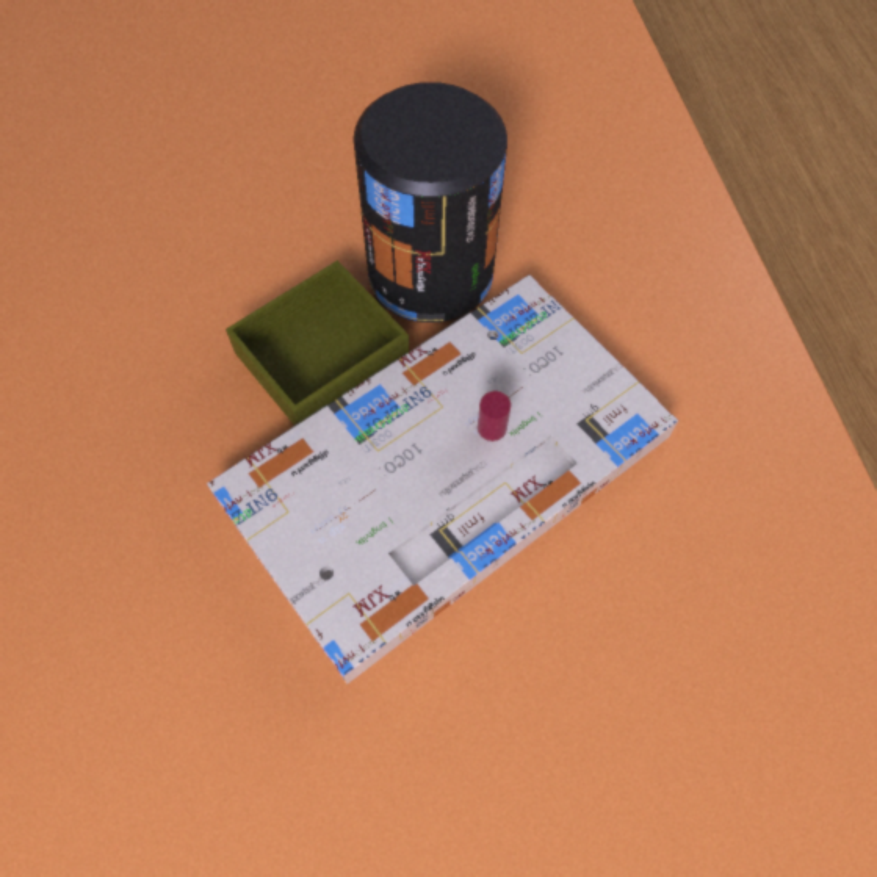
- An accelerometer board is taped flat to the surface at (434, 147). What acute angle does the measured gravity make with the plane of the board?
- 90 deg
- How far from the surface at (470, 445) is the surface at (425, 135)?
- 151 mm
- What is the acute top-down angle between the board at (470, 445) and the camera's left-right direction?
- 38 deg
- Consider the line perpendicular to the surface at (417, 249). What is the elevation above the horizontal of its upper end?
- 0 deg
